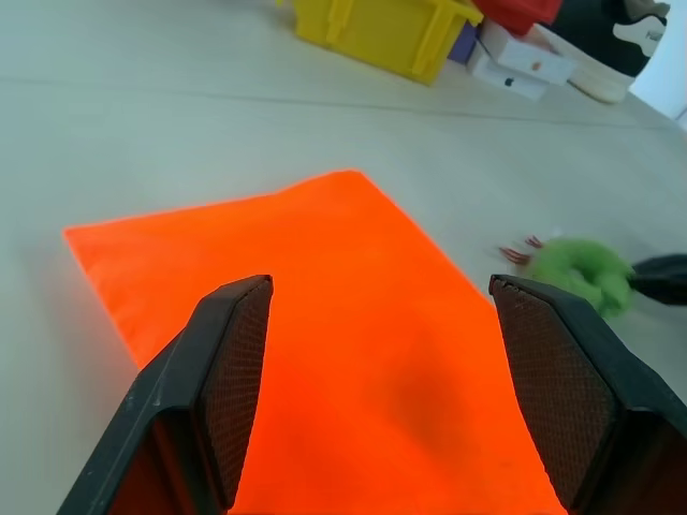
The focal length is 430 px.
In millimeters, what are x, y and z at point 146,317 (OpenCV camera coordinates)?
(-67, 20, 145)

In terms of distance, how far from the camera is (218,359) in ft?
0.22

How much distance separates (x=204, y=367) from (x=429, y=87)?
1.407 ft

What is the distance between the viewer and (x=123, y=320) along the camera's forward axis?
14.2 cm

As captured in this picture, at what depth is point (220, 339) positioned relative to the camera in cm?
6.9

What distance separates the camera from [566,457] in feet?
0.23

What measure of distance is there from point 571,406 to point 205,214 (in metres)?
0.16

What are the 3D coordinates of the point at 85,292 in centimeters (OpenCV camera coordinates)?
(-9.1, 1.2, 14.8)

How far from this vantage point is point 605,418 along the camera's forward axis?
0.06m

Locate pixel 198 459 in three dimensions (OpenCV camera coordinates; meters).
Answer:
(-0.021, 0.029, 0.062)

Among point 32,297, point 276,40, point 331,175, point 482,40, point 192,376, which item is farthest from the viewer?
point 482,40

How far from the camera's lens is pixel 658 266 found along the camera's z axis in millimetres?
258

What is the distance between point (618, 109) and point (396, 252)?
645 mm

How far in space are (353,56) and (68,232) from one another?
0.33 m

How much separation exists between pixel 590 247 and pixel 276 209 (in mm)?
186

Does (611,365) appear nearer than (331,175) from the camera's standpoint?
Yes

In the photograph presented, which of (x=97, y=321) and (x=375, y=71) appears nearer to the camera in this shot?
(x=97, y=321)

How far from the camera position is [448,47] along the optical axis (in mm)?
405

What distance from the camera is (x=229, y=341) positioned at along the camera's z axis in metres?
0.07

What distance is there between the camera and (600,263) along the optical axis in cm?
24.8

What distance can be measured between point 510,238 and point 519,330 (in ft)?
0.68

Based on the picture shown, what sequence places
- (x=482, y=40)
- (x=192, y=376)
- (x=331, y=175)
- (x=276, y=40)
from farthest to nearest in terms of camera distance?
(x=482, y=40)
(x=276, y=40)
(x=331, y=175)
(x=192, y=376)
